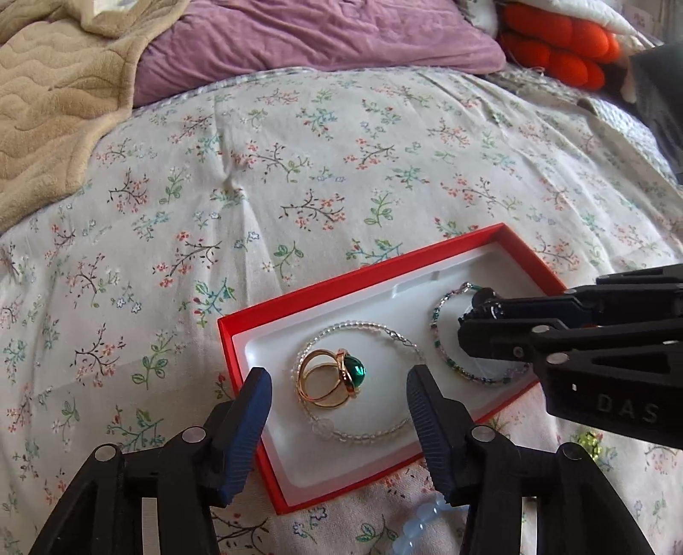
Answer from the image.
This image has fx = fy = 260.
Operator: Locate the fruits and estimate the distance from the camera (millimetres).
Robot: Fruits not visible
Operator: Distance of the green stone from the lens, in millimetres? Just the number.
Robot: 132
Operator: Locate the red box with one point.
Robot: [239, 337]
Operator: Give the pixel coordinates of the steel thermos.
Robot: Not in view
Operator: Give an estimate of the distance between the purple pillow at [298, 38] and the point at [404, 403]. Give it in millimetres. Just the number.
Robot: 611
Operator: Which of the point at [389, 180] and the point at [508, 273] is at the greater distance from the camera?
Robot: point at [389, 180]
